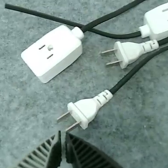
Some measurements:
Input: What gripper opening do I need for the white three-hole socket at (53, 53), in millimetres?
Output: 29 millimetres
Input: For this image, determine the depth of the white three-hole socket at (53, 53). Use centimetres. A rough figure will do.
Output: 15 centimetres
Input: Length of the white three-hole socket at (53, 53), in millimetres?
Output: 50 millimetres
